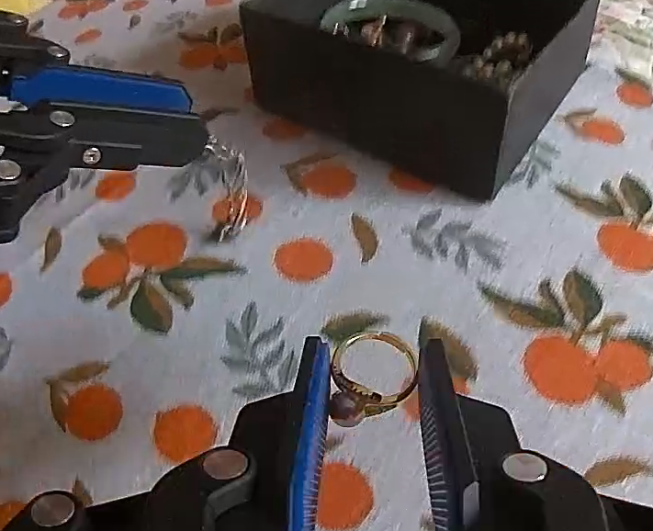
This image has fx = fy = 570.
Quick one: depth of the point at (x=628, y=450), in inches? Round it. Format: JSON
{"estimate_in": 6}
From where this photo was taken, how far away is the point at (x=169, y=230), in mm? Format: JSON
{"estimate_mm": 221}
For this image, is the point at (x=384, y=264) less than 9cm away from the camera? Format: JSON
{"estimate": false}
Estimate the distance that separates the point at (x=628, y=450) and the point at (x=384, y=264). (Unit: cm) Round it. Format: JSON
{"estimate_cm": 11}
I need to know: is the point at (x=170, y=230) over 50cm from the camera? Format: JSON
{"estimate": false}
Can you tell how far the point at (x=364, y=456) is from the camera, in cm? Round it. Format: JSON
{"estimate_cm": 16}
